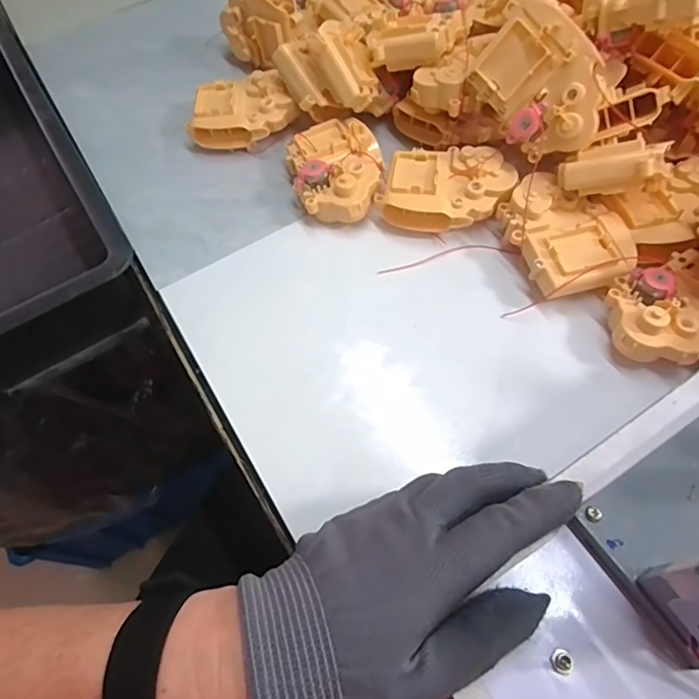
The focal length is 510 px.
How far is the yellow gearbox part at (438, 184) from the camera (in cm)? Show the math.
Opposite edges: (377, 195), (514, 187)
True size: about 10.8 cm
Apparent size = sqrt((514 - 377)^2 + (195 - 187)^2) = 137 px
Distance from the camera = focal length * true size / apparent size = 510 * 10.8 / 137 = 40.2 cm
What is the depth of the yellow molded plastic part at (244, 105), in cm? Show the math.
Opposite edges: (189, 133), (297, 104)
True size: about 9.8 cm
Apparent size = sqrt((297 - 189)^2 + (133 - 104)^2) = 112 px
Distance from the camera = focal length * true size / apparent size = 510 * 9.8 / 112 = 44.6 cm
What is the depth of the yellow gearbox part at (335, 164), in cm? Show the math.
Opposite edges: (335, 118), (335, 223)
True size: about 8.5 cm
Apparent size = 223 - 118 = 105 px
Distance from the camera = focal length * true size / apparent size = 510 * 8.5 / 105 = 41.3 cm
